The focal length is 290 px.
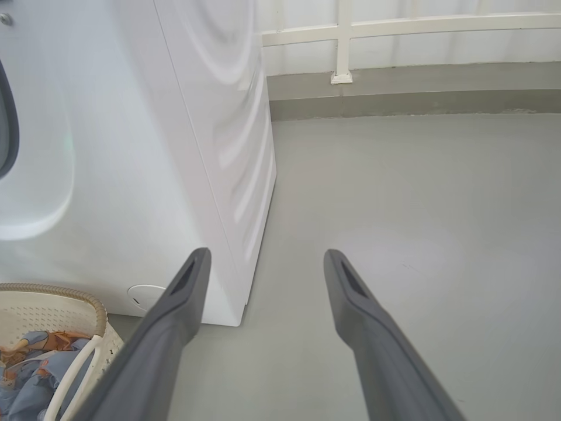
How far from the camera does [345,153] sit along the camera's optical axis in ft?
2.30

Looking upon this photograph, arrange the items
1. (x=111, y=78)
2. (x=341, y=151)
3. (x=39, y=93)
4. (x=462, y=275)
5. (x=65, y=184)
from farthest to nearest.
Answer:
(x=341, y=151) > (x=462, y=275) > (x=65, y=184) > (x=39, y=93) > (x=111, y=78)

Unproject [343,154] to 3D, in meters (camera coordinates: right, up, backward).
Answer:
(0.152, 0.135, -0.703)

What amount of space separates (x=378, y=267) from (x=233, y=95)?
33.6 centimetres

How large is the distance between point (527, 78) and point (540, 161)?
12.69 inches

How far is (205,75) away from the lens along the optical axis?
25.4cm

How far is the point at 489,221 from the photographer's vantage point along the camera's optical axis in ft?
1.68

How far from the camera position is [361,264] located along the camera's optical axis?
47.5 cm

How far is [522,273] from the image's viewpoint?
1.431ft

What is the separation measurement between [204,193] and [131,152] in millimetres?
77

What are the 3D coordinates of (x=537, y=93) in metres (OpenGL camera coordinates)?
(0.645, 0.293, -0.736)

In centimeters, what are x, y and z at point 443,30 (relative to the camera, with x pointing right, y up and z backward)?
(42.0, 46.3, -74.8)

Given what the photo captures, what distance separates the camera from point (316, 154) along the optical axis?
2.341ft

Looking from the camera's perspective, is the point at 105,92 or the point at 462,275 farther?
the point at 462,275

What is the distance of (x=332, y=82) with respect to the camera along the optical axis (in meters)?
0.84

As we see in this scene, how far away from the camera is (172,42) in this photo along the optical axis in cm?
19.7

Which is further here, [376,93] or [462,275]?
[376,93]

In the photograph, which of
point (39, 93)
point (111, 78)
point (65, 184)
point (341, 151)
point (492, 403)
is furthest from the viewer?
point (341, 151)

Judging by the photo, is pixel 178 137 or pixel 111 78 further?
pixel 178 137

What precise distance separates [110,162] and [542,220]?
2.133 feet

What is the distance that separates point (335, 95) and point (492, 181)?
426mm

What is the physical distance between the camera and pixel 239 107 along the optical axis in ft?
1.16

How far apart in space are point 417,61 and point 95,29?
0.98m
